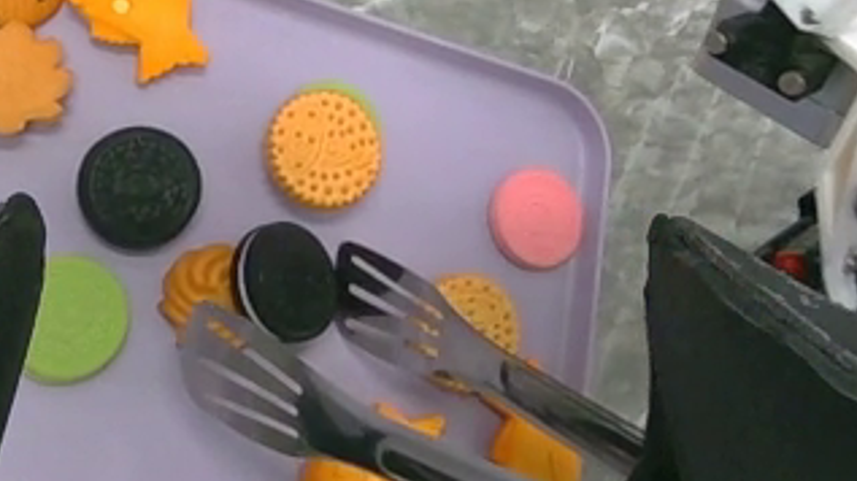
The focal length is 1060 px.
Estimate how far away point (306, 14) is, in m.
0.452
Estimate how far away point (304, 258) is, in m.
0.405
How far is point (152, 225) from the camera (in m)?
0.391
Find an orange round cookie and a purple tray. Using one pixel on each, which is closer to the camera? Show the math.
Orange round cookie: pixel (323, 139), depth ≈ 42.3 cm
Purple tray: pixel (112, 463), depth ≈ 37.5 cm
Compare the depths: 37.5 < 42.3
Closer to the camera: purple tray
